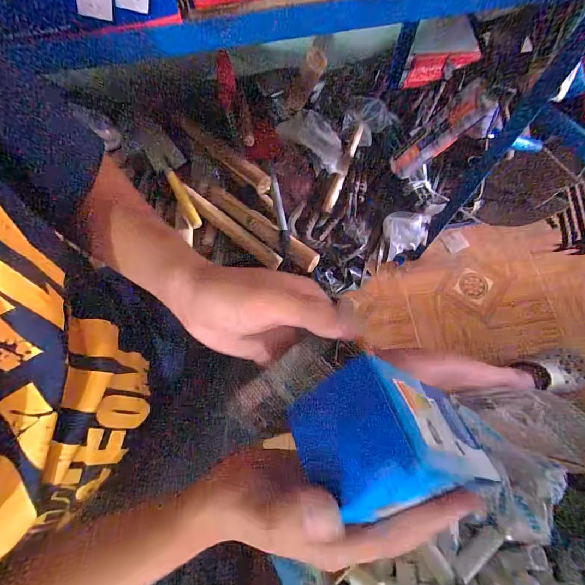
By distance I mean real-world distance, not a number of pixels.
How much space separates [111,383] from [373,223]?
2.189 ft

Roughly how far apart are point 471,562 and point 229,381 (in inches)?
14.96

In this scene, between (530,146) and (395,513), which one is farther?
(530,146)

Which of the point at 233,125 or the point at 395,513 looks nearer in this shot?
the point at 395,513

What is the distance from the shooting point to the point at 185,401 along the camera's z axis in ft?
1.067

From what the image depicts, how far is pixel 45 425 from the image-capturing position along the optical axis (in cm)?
23.3

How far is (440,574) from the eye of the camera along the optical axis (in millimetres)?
422

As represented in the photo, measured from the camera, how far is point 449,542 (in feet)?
1.428

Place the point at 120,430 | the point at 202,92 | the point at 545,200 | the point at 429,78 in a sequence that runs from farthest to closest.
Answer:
1. the point at 429,78
2. the point at 545,200
3. the point at 202,92
4. the point at 120,430

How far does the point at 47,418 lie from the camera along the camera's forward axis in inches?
9.17

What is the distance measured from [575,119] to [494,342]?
0.571 meters

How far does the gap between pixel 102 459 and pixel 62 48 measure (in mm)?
399

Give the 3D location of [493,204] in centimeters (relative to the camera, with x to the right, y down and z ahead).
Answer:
(50.0, -21.8, 85.5)

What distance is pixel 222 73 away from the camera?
722mm

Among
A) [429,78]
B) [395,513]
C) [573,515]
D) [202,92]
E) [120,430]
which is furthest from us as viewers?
[429,78]

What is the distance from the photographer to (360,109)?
794 mm

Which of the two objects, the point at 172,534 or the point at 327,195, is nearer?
the point at 172,534

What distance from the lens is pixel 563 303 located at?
3.246 ft

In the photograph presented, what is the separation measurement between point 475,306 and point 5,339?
1.083 metres

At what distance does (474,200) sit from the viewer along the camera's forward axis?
33.15 inches

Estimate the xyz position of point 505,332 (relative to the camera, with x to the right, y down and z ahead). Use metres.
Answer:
(0.613, 0.115, 0.986)

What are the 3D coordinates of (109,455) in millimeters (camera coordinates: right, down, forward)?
(-158, 140, 296)

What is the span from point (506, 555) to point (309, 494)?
17.71 inches
